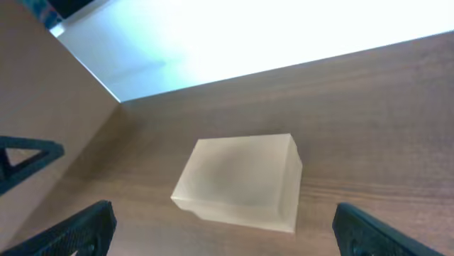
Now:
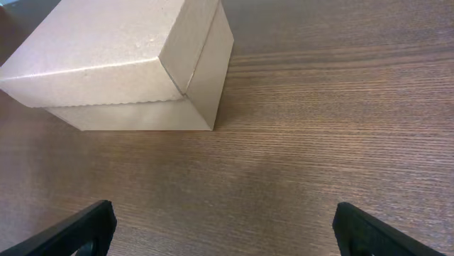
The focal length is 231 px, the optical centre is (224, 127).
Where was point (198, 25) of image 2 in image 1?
[289, 176]
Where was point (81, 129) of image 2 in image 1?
[202, 219]
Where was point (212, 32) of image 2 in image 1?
[294, 173]
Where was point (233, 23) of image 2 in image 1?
[300, 150]
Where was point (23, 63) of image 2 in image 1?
[190, 190]
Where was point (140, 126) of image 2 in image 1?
[246, 224]
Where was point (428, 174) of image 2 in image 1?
out of view
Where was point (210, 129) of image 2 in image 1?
[293, 232]
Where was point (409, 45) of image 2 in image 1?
[424, 189]
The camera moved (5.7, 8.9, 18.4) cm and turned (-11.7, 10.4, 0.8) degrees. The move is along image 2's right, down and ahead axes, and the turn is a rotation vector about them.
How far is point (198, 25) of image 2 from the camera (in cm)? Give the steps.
In image 1: (289, 176)
Lens distortion: small
With the camera's turn undone = (289, 176) rotated by (11.7, -10.4, -0.8) degrees = (245, 127)
Parallax in y = 127 − 25 = 102 px
Pixels from centre = 127 − 127 = 0 px
Depth = (focal length × move down − pixels from centre × move ahead) ÷ parallax = (231 × 8.9 − 0 × 18.4) ÷ 102 = (2055.9 − 0) ÷ 102 = 2055.9 ÷ 102 = 20.2 cm
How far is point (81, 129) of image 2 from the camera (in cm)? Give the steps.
In image 1: (202, 219)
Lens distortion: small
With the camera's turn undone = (202, 219) rotated by (11.7, -10.4, -0.8) degrees = (162, 170)
Parallax in x = 162 − 81 = 81 px
Pixels from centre = 162 − 224 = -62 px
Depth = (focal length × move right − pixels from centre × move ahead) ÷ parallax = (231 × 5.7 − (-62) × 18.4) ÷ 81 = (1316.7 − (-1140.8)) ÷ 81 = 2457.5 ÷ 81 = 30.3 cm
